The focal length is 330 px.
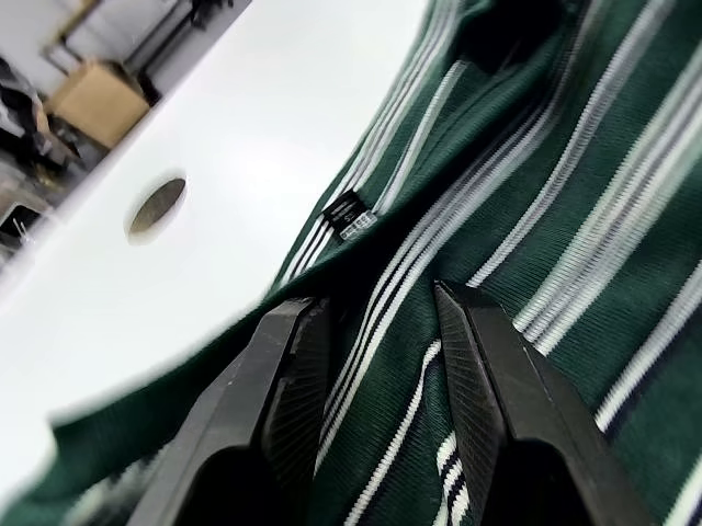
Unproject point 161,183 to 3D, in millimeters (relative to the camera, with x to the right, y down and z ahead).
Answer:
(-159, -76, 263)

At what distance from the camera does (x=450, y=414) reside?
8.1cm

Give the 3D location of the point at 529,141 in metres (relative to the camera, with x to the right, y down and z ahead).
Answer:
(0.053, -0.043, 0.105)

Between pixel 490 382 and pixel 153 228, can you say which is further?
pixel 153 228

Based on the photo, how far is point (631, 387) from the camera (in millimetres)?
72

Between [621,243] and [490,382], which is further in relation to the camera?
[621,243]

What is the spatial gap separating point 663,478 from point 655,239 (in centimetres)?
5.4

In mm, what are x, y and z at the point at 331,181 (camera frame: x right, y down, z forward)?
(-14, -45, 153)

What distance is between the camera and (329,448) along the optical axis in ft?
0.291

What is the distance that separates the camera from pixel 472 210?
4.10 inches

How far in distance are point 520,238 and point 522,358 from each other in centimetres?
4.6

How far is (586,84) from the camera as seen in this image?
10.1 centimetres

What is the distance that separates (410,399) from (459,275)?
0.125ft

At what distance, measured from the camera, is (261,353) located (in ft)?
0.217

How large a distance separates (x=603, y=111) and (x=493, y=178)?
33 millimetres

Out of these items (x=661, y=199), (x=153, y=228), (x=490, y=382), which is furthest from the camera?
(x=153, y=228)

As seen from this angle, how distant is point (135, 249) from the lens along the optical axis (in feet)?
0.772

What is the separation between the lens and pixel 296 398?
6.6cm

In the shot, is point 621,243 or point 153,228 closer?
point 621,243

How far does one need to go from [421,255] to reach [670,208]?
6.2cm

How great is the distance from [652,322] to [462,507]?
0.059m

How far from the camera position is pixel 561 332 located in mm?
81

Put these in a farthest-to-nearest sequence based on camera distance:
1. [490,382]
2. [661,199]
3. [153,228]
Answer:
[153,228], [661,199], [490,382]
